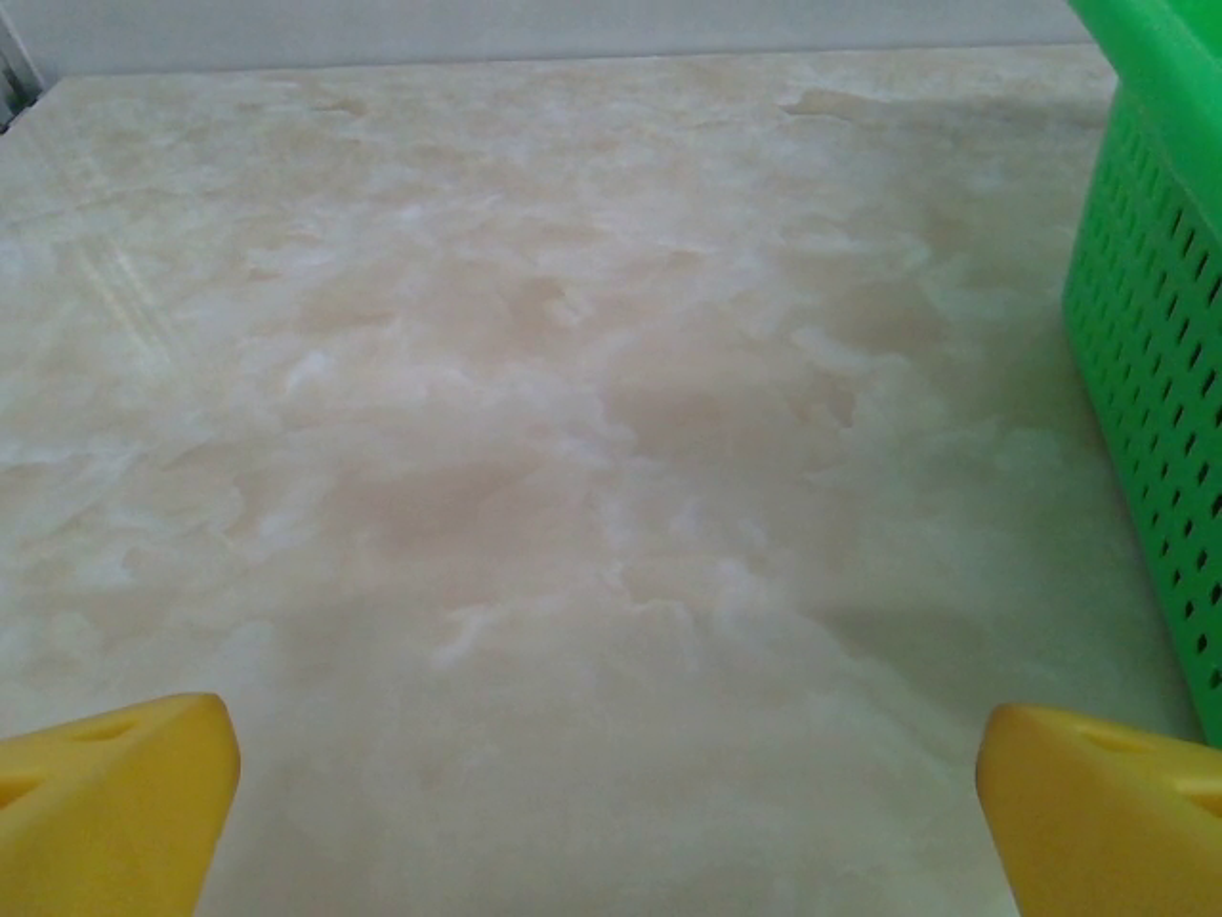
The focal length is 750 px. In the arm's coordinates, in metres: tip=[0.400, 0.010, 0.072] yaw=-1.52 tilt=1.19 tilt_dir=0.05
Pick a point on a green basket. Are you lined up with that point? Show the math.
Green basket: at (1142, 291)
Going straight down, the gripper lands at: (602, 865)
Error right in the picture: about 0.124 m
Error up in the picture: about 0.109 m
Picture right, in the arm's axes = (cos(yaw), sin(yaw)) = (cos(-1.52), sin(-1.52)) = (0.051, -0.999)
Picture up, in the arm's axes = (-sin(yaw), cos(yaw)) = (0.999, 0.051)
Move = error right * picture right + error up * picture up = 0.124 * (0.051, -0.999) + 0.109 * (0.999, 0.051) = (0.115, -0.118) m
Target = tip + move = (0.400, 0.010) + (0.115, -0.118) = (0.515, -0.108) m
Length of the move = sqrt(0.115^2 + (-0.118)^2) = 0.165 m
Lined up (within 0.02 m)? 0.165 >= 0.02, so no
